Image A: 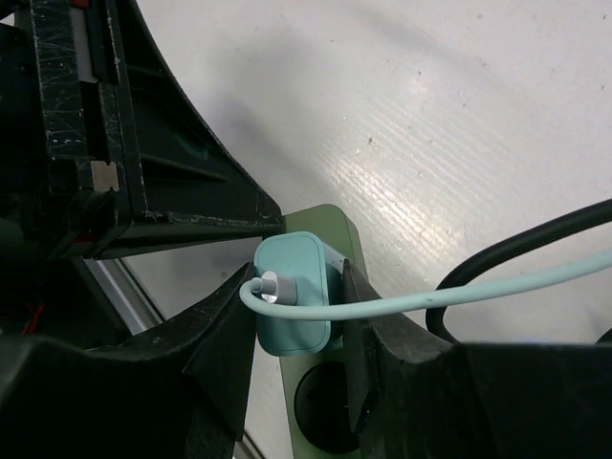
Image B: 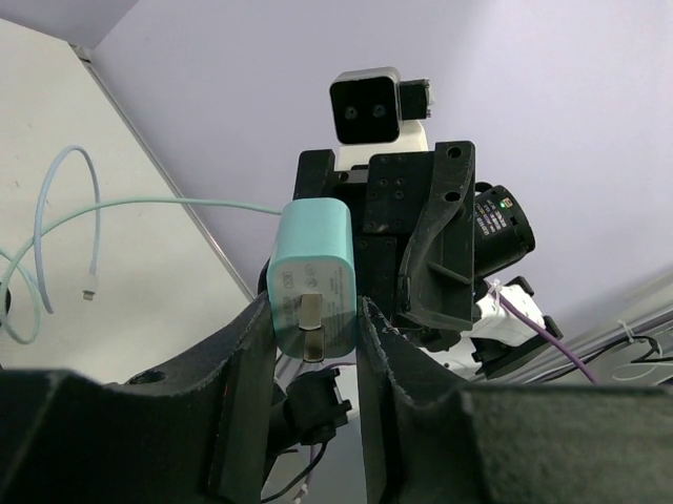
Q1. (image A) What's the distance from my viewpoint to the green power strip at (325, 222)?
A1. approx. 180 mm

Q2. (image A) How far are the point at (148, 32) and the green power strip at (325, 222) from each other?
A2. approx. 105 mm

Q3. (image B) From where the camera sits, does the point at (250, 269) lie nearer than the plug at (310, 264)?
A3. no

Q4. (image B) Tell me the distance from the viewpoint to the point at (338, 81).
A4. approx. 255 mm

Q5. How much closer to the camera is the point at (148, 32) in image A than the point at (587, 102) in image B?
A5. 525 mm

